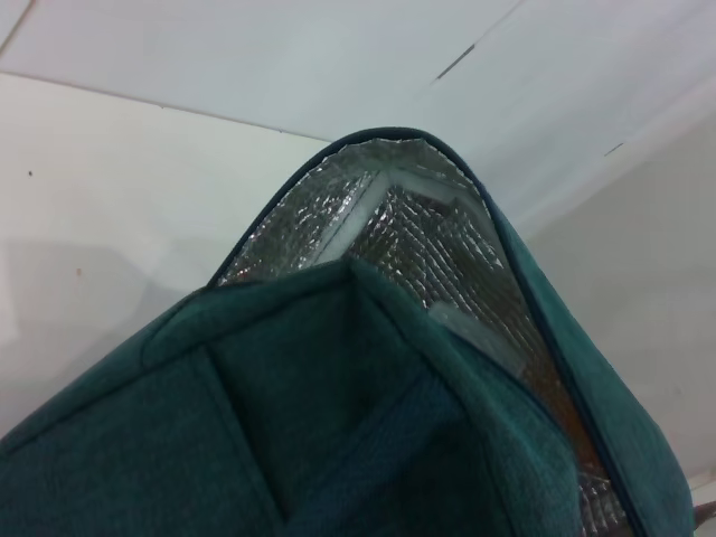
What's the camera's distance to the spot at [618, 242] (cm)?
around 142.6cm

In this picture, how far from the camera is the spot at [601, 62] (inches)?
around 30.5in

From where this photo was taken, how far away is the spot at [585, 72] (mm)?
around 779mm

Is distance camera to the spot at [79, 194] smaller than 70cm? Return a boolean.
true

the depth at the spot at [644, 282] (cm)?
around 142.0cm

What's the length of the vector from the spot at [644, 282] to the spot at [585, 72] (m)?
around 0.768m

